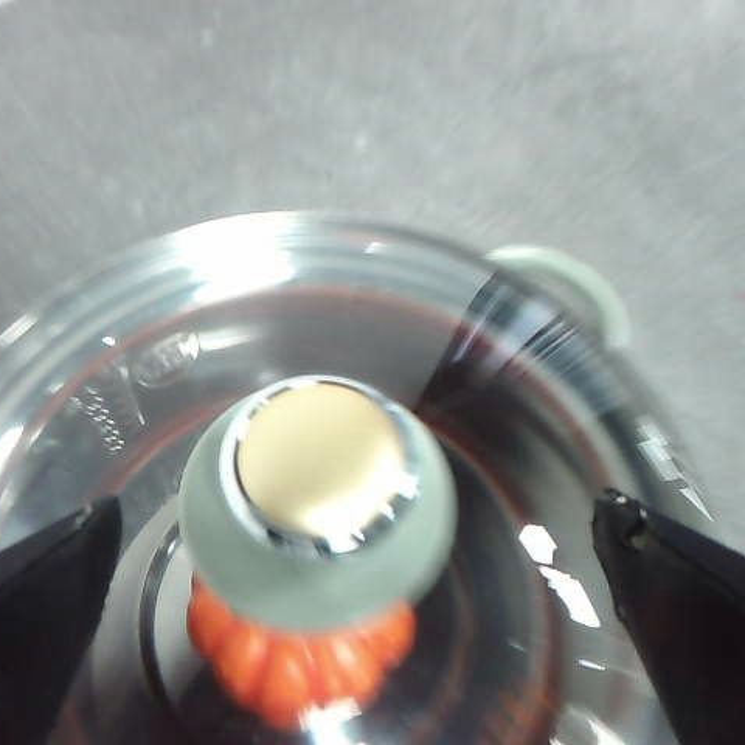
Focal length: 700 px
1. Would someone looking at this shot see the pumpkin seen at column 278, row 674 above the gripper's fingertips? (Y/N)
N
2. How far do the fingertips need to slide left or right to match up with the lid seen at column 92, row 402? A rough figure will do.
9 centimeters left
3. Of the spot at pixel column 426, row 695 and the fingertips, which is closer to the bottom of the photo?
the spot at pixel column 426, row 695
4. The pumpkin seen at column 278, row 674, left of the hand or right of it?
left
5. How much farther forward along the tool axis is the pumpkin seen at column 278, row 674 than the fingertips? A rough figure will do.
7 centimeters
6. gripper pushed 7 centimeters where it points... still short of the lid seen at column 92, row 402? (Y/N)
Y
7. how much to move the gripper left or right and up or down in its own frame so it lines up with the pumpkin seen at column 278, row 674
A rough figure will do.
3 centimeters left, 10 centimeters down
